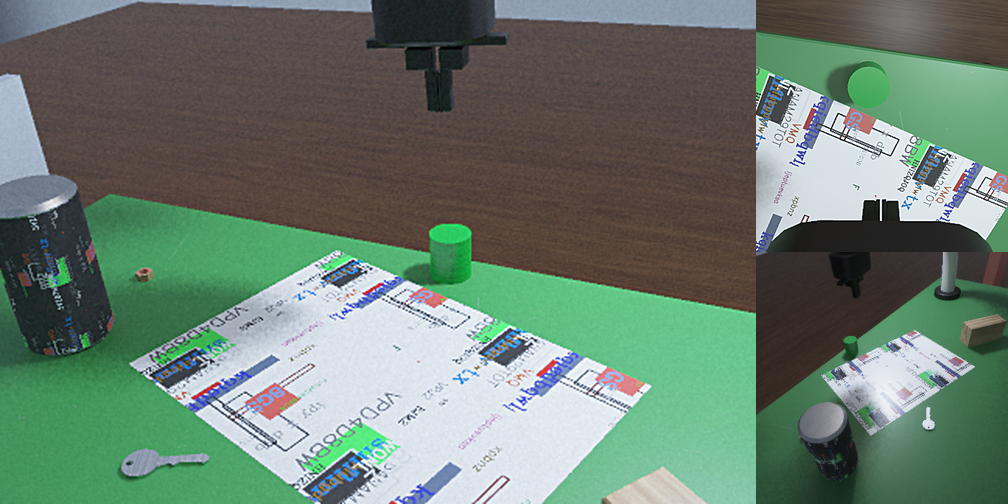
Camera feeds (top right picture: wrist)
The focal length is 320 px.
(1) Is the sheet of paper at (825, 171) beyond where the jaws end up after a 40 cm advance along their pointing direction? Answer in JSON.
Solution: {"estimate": false}
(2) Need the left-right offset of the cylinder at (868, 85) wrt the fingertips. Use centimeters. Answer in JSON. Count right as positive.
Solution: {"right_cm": -1.1}
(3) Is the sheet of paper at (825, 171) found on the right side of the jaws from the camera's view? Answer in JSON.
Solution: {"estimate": false}
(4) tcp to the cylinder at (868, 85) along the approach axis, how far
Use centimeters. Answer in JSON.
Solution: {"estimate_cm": 11.6}
